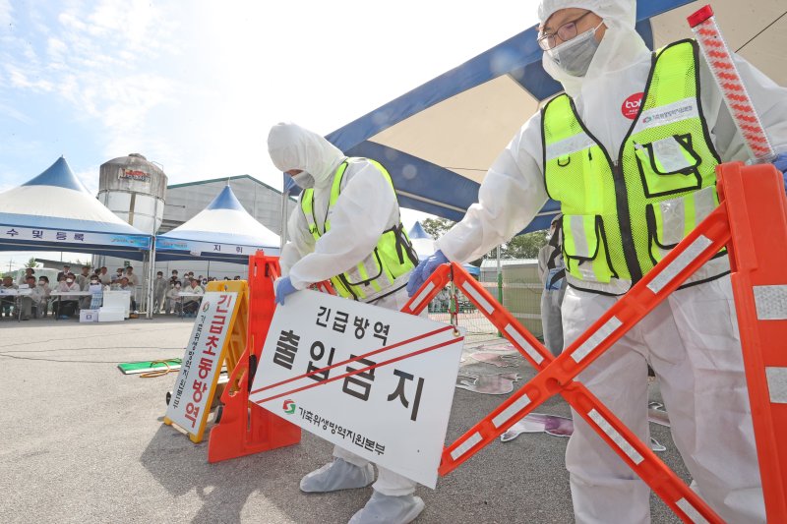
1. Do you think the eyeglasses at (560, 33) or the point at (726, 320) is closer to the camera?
The point at (726, 320) is nearer the lens.
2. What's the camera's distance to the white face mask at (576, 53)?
Somewhere near 100.0 cm.
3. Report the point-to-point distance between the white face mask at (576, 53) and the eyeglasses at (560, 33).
Looks like 6.4 cm.
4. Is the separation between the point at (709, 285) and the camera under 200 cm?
Yes
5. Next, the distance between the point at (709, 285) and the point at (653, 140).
About 28.7 cm, straight-line.
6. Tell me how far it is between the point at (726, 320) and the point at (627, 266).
Around 18.1 cm.
